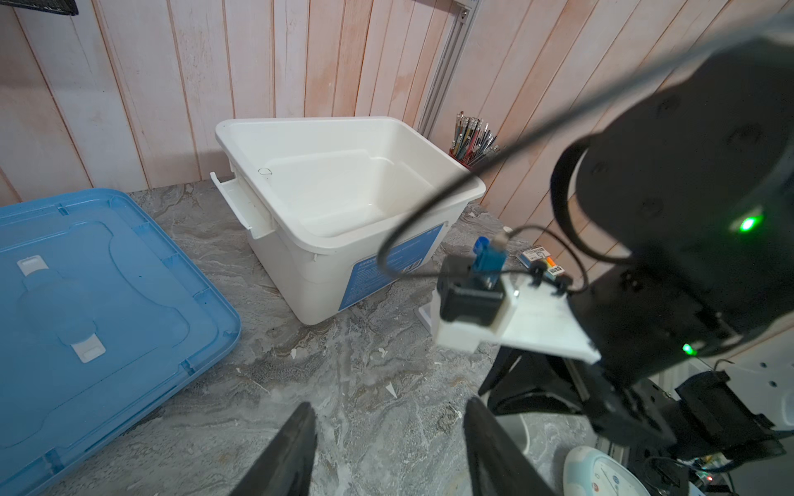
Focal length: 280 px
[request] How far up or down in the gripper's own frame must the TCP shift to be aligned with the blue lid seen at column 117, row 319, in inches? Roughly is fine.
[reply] 4 in down
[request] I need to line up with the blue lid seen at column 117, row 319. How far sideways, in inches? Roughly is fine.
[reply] 12 in to the left
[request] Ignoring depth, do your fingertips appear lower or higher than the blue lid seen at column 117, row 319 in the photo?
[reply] lower
